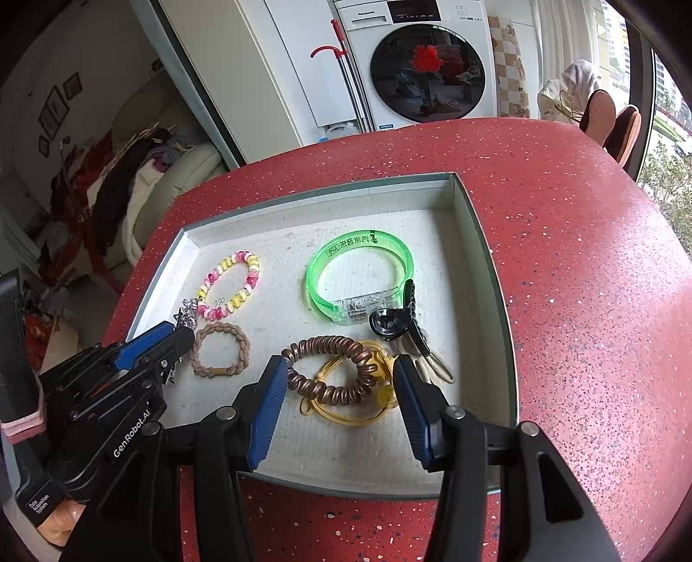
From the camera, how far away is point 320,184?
0.285 m

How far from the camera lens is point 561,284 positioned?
0.465ft

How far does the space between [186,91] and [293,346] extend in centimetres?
112.2

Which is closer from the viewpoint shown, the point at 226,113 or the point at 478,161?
the point at 478,161

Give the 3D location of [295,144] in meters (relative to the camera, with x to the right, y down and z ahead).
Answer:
(-0.168, -0.584, 0.905)

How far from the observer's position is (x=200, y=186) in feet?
1.397

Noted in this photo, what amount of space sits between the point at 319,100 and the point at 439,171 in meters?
1.086

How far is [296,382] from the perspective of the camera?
0.480ft

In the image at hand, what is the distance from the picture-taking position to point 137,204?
777 millimetres

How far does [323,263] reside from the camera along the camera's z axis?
20.0 cm

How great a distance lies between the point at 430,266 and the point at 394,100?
3.658ft

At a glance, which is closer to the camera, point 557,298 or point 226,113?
point 557,298

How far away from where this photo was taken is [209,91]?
2.246 ft

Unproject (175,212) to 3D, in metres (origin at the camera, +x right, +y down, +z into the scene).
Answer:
(-0.297, -0.151, 0.403)

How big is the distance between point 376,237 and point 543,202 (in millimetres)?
171

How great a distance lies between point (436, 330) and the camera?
15.4 centimetres

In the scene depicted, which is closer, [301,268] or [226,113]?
[301,268]
